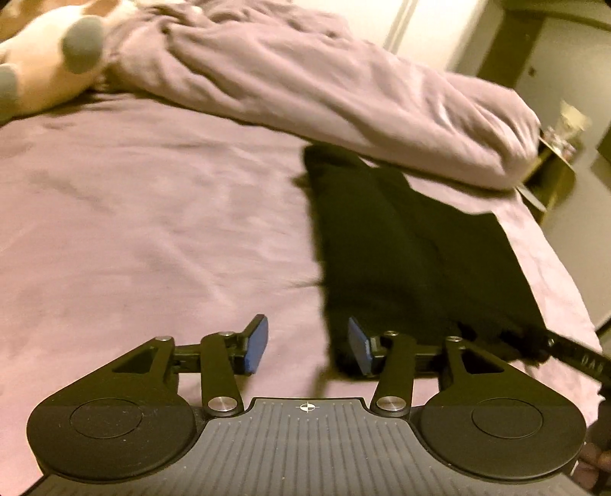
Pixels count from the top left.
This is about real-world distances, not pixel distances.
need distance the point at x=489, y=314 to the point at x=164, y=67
~0.62 meters
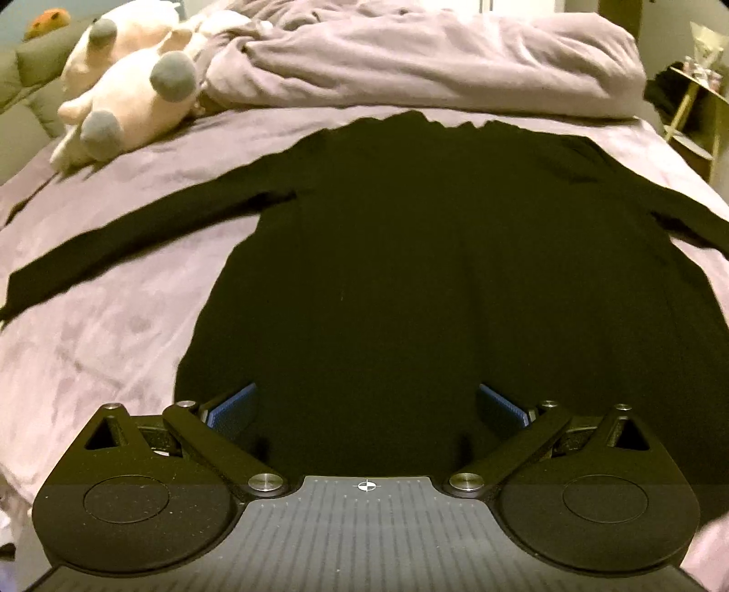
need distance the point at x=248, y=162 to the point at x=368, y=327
~0.33 meters
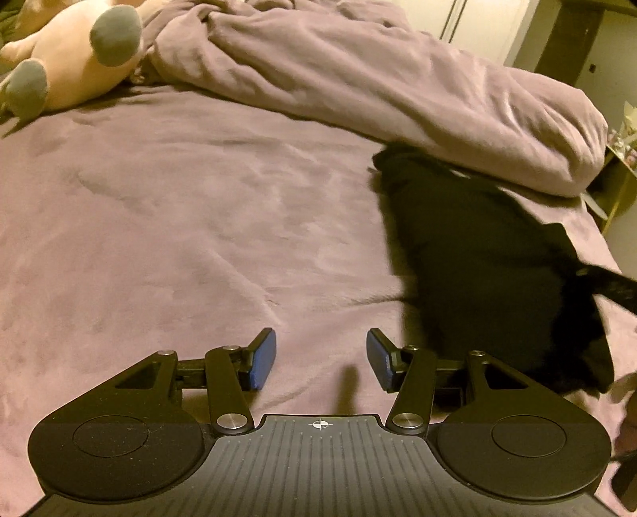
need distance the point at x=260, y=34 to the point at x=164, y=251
~0.42 meters
